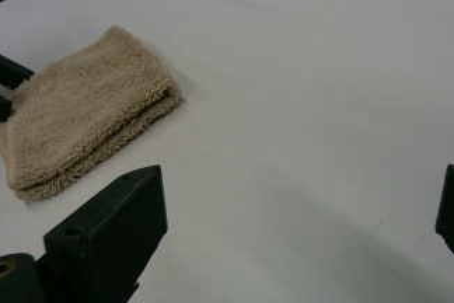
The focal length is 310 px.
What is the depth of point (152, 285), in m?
0.147
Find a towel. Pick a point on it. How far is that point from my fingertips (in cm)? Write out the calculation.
Where the fingertips would meet: pixel (296, 174), depth: about 11.2 cm
Towel: pixel (88, 104), depth: about 22.4 cm
Forward = object depth - fingertip depth = 22.4 - 11.2 = 11.2 cm
Right of the fingertips: about -14.5 cm
Down from the fingertips: about -4.5 cm
Distance = sqrt(forward^2 + right^2 + down^2) = sqrt(11.2^2 + (-14.5)^2 + (-4.5)^2) = 18.9 cm
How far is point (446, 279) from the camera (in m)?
0.122
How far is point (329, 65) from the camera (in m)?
0.217
